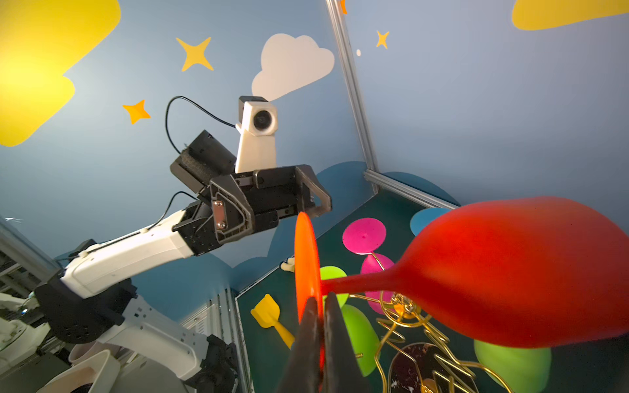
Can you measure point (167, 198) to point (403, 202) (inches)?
Close to 32.6 in.
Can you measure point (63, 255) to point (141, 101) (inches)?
Close to 17.5 in.
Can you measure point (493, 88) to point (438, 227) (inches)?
Close to 19.2 in.
